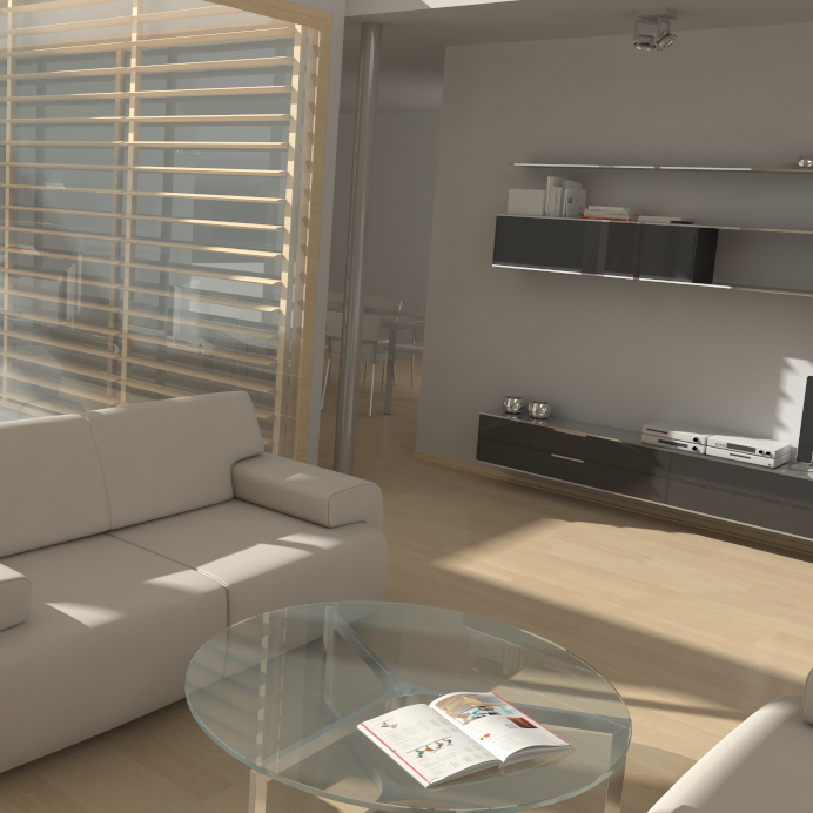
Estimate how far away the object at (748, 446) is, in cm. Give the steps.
Opposite edges: (708, 437), (790, 453)
Actual size ≈ 43.9 cm
Size in pixels = √((790 - 708)² + (453 - 437)²) = 84 px
Focal length ≈ 1040 px
Distance = focal length × actual size / size in pixels = 1040 × 43.9 / 84 = 543.5 cm
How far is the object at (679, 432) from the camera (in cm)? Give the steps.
Opposite edges: (642, 427), (707, 437)
Actual size ≈ 36.3 cm
Size in pixels = √((707 - 642)² + (437 - 427)²) = 66 px
Distance = focal length × actual size / size in pixels = 1040 × 36.3 / 66 = 572.0 cm
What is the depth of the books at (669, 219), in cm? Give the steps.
Opposite edges: (637, 218), (695, 222)
Actual size ≈ 31.1 cm
Size in pixels = √((695 - 637)² + (222 - 218)²) = 58 px
Distance = focal length × actual size / size in pixels = 1040 × 31.1 / 58 = 557.7 cm
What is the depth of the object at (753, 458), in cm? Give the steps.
Opposite edges: (706, 454), (790, 454)
Actual size ≈ 44.0 cm
Size in pixels = 790 - 706 = 84 px
Distance = focal length × actual size / size in pixels = 1040 × 44.0 / 84 = 544.8 cm
